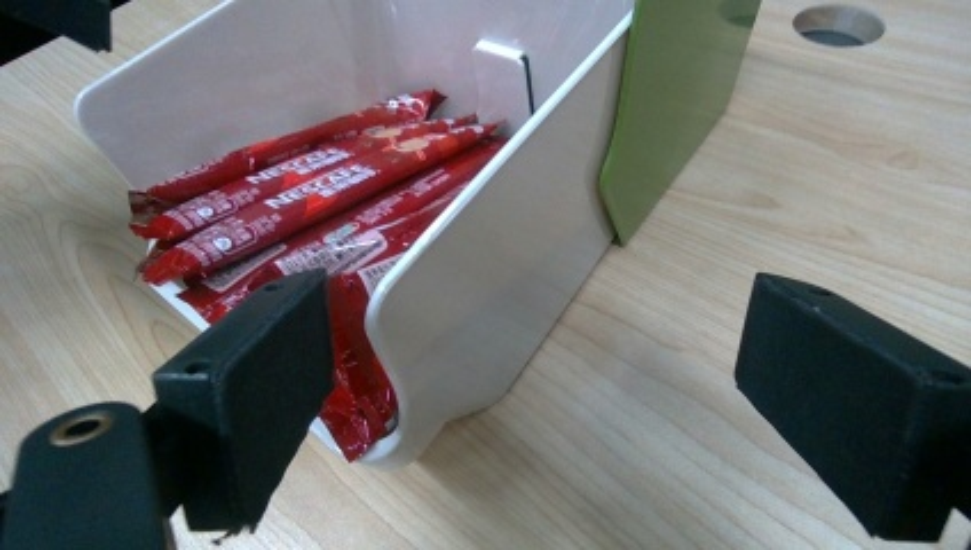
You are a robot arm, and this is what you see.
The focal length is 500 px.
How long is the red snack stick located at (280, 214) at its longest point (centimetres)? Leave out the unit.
12.6

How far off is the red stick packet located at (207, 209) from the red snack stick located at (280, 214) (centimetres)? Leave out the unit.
2.5

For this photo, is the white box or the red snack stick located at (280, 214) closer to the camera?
red snack stick

